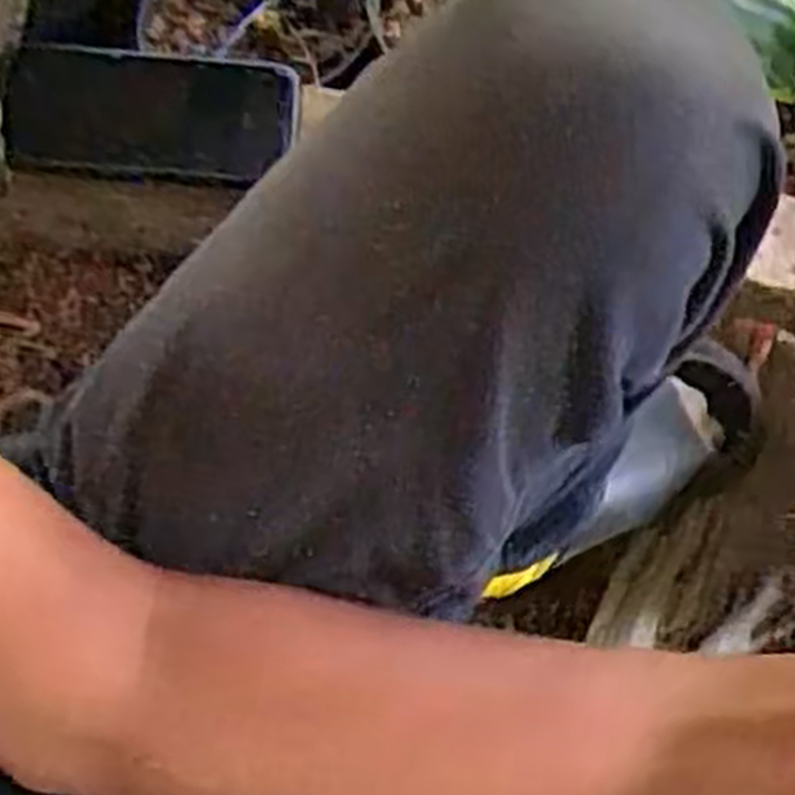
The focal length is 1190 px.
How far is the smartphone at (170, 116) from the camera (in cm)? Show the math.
Edges: (3, 103), (296, 130)
Physical span parallel to the image plane ≈ 16.8 cm
Span in the image = √((296 - 3)² + (130 - 103)²) = 294 px
Distance = focal length × physical span / span in the image = 1190 × 16.8 / 294 = 68.0 cm
